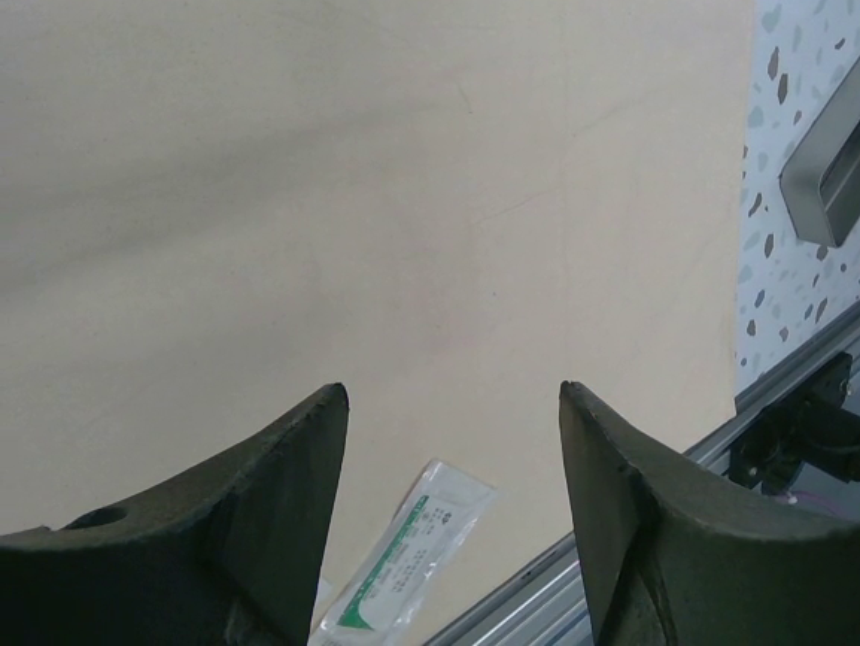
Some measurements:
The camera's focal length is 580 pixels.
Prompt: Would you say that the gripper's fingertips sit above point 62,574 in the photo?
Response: Yes

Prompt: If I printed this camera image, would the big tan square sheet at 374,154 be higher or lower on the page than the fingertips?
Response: Higher

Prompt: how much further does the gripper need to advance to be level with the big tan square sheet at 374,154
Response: 11.8 cm

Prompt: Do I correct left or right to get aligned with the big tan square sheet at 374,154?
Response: Left

